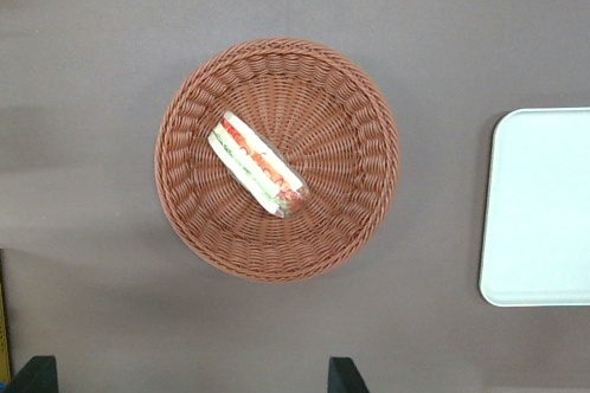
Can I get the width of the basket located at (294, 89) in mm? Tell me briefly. Best guess: 291 mm.
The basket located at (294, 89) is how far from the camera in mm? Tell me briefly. Estimated at 577 mm.
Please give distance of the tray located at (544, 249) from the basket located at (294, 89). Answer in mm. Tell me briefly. That's roughly 403 mm.
